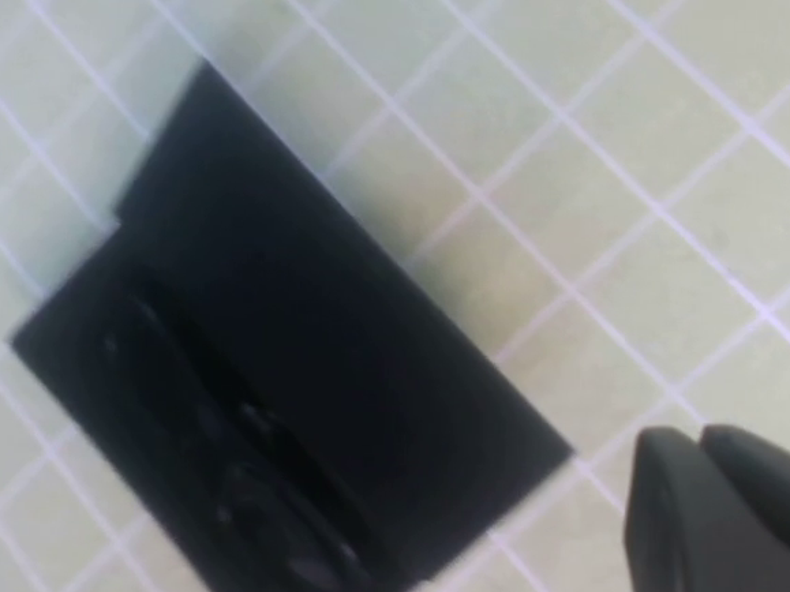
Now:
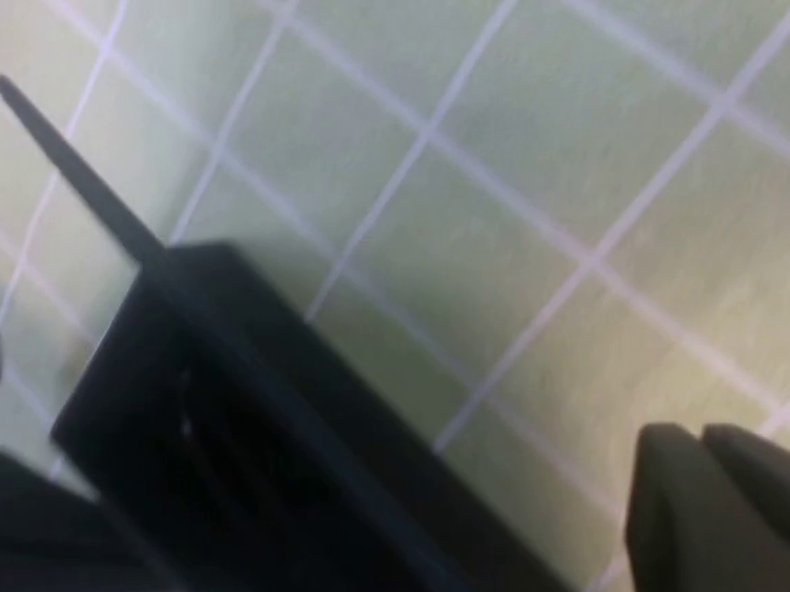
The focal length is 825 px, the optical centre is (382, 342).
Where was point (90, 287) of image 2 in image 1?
[39, 243]
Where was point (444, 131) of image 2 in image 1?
[331, 185]
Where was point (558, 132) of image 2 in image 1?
[398, 199]
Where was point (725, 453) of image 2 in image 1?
on the gripper
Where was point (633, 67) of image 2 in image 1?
[443, 173]
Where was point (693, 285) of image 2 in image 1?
[458, 294]
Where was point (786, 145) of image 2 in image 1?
[513, 228]
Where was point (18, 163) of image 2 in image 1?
out of view
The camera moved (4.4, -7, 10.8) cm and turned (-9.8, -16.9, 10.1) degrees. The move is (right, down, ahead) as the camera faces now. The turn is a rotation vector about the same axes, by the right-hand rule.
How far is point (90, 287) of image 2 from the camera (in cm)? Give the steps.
Match in image 1: (39, 243)
Lens distortion: small
With the camera's turn undone = (39, 243) rotated by (9.8, 16.9, -10.1) degrees = (270, 148)
Shift in x = 270 - 90 = 180 px
Pixels from centre = 270 - 382 = -112 px
Depth = (focal length · move right - pixels from centre · move ahead) / shift = (825 · 4.4 - (-112) · 10.8) / 180 = (3630 - (-1209.6)) / 180 = 4839.6 / 180 = 26.9 cm
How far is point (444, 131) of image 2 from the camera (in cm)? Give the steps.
Match in image 1: (331, 185)
Lens distortion: small
With the camera's turn undone = (331, 185) rotated by (9.8, 16.9, -10.1) degrees = (538, 17)
Shift in y = 17 - 131 = -114 px
Pixels from centre = 17 - 342 = -325 px
Depth = (focal length · move down - pixels from centre · move ahead) / shift = (825 · (-7) - (-325) · 10.8) / (-114) = (-5775 - (-3510)) / (-114) = -2265 / (-114) = 19.9 cm
